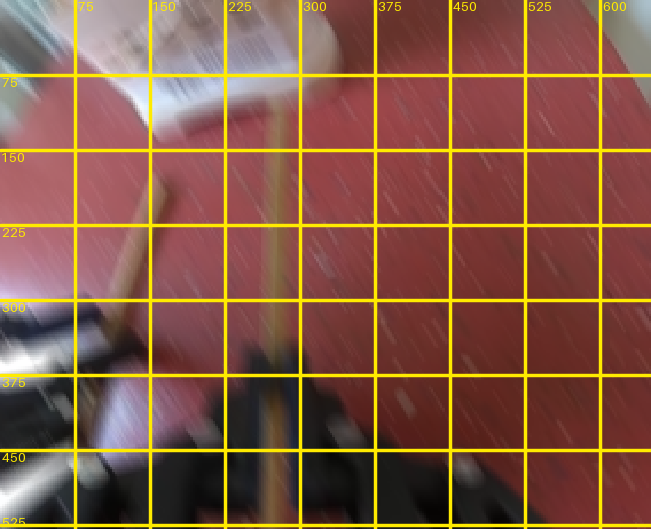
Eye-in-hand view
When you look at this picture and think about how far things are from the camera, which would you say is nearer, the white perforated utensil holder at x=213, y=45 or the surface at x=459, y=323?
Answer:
surface at x=459, y=323
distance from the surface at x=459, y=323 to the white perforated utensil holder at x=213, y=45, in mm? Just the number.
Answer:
193
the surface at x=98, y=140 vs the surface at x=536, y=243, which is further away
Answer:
surface at x=98, y=140
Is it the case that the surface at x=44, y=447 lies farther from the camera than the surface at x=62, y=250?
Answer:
No.
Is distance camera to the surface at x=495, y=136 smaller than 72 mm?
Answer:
No.
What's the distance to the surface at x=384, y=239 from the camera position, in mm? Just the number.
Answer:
172
